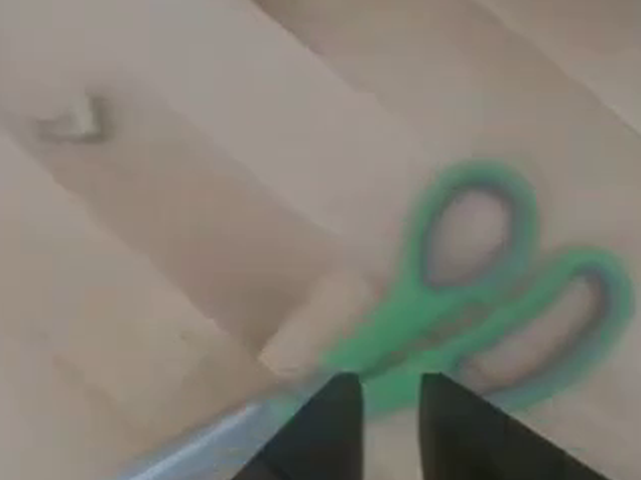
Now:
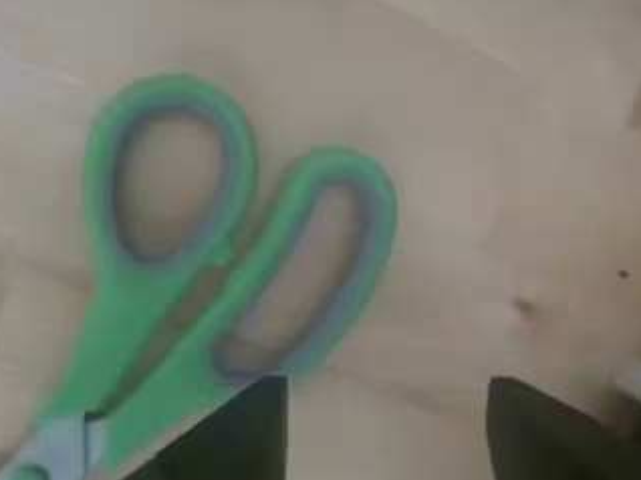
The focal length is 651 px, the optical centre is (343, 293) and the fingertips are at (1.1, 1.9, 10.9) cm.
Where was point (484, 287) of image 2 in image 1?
out of view
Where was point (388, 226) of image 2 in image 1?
[622, 320]
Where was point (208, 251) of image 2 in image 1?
[477, 292]
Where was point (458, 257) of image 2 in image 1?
out of view
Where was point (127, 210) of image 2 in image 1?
[431, 246]
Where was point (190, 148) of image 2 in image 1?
[489, 216]
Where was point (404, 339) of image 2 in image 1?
[603, 417]
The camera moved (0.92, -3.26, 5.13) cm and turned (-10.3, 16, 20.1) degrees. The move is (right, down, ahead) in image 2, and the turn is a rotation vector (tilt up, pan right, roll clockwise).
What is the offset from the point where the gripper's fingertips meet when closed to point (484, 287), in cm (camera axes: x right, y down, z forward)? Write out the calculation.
Match in image 1: out of view, so can't triangulate
Estimated depth ≈ 18.0 cm
Right of the camera = (x − centre x) × depth ÷ focal length = (484 − 343) × 18.0 ÷ 651 = 3.9 cm
Down from the camera = (y − centre y) × depth ÷ focal length = (287 − 293) × 18.0 ÷ 651 = -0.2 cm
From the fingertips = (right, down, depth) − fingertips = (3.9, -0.2, 18.0) − (1.1, 1.9, 10.9) = (2.8, -2.1, 7.1) cm
Would closing now pinch that exact spot? no
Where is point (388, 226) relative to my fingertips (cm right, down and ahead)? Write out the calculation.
Match in image 1: (622, 320)
Lens distortion: small
Without the rotation = (622, 320) rotated by (10.3, -16, -20.1) degrees = (405, 144)
Disparity in y = 144 − 226 = -82 px
Pixels from centre = 144 − 293 = -149 px
Depth = (focal length × move down − pixels from centre × move ahead) ÷ disparity = (651 × (-3.26) − (-149) × 5.13) ÷ (-82) = (-2122.26 − (-764.37)) ÷ (-82) = -1357.89 ÷ (-82) = 16.6 cm
Right of the camera = (x − centre x) × depth ÷ focal length = (388 − 343) × 16.6 ÷ 651 = 1.1 cm
Down from the camera = (y − centre y) × depth ÷ focal length = (226 − 293) × 16.6 ÷ 651 = -1.7 cm
From the fingertips = (right, down, depth) − fingertips = (1.1, -1.7, 16.6) − (1.1, 1.9, 10.9) = (0.0, -3.6, 5.7) cm
Would closing now pinch that exact spot? no
